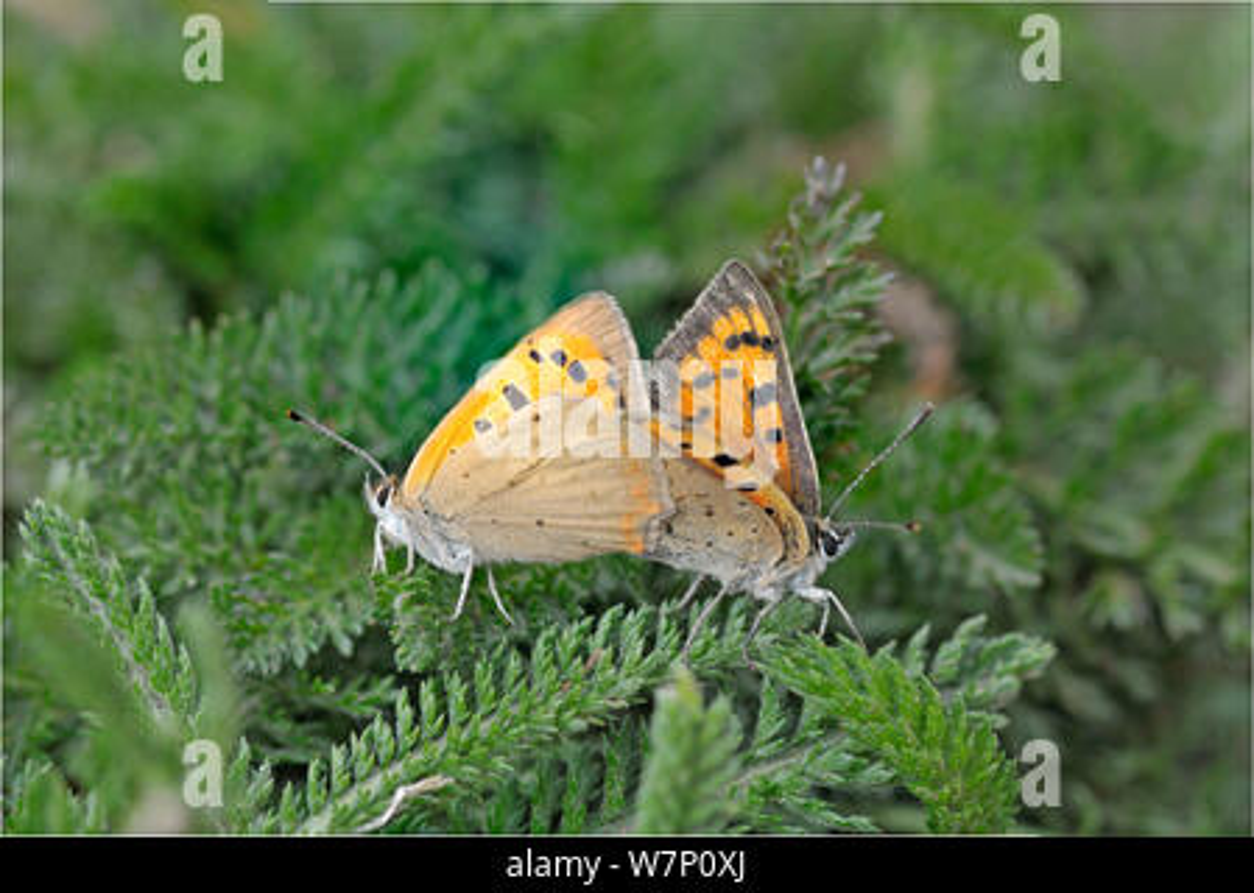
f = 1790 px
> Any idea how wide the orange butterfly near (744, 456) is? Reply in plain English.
About 1.4 cm, judging by the image.
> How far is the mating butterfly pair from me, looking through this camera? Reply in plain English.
Looks like 9.1 cm.
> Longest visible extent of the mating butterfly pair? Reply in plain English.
Roughly 3.3 cm.
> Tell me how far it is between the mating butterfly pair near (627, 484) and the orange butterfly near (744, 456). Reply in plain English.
They're about 0.6 cm apart.
